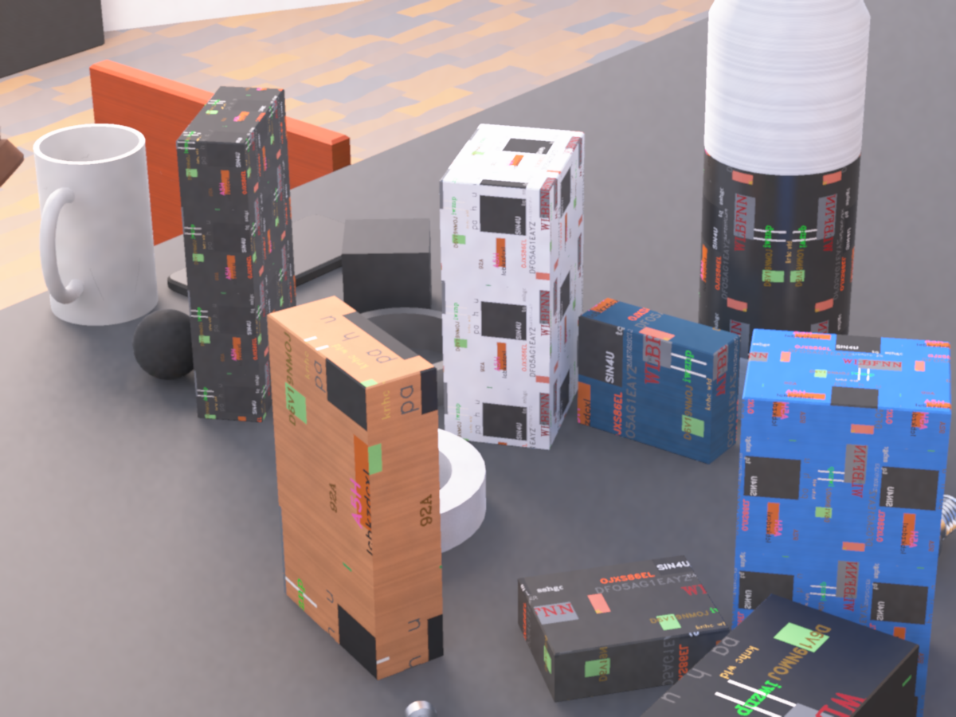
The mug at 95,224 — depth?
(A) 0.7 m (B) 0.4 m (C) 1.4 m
C
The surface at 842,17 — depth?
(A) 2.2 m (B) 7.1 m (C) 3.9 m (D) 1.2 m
D
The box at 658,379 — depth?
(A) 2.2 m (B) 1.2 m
B
